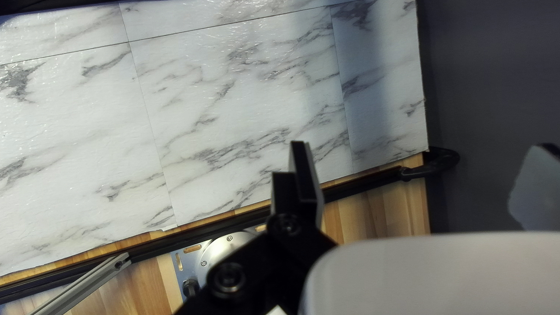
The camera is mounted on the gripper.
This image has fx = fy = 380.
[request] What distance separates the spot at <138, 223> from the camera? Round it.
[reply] About 55cm.
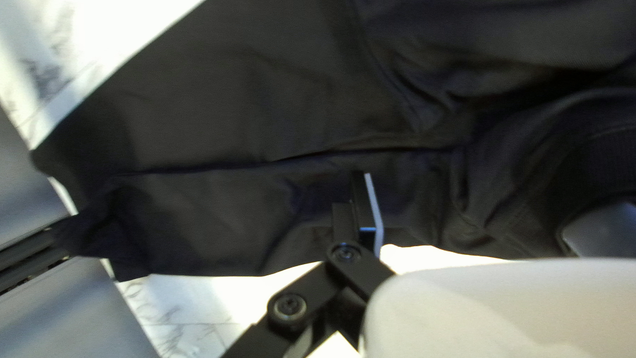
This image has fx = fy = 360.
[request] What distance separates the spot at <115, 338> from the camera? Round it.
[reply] About 51cm.
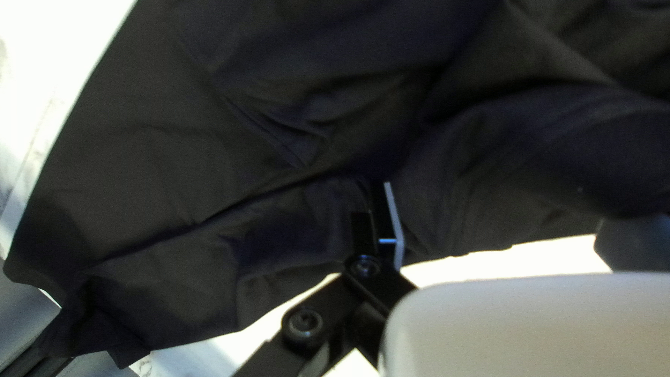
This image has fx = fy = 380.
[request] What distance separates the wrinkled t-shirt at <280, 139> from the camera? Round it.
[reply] About 20cm.
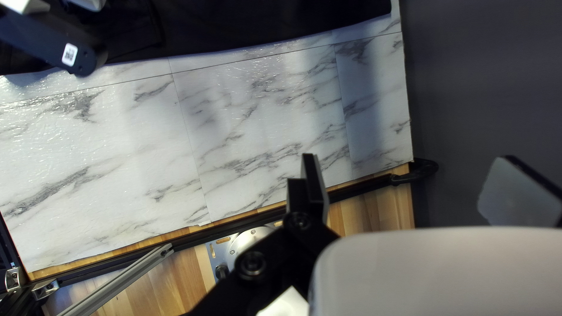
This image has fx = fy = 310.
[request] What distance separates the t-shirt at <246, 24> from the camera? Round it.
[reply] About 53cm.
